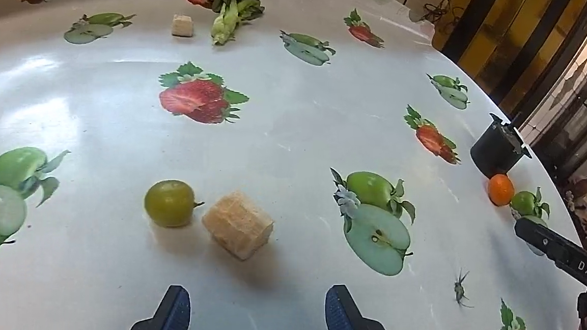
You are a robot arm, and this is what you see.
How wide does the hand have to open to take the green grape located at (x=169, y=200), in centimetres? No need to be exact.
3 centimetres
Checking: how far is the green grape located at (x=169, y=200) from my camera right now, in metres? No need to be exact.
0.16 metres
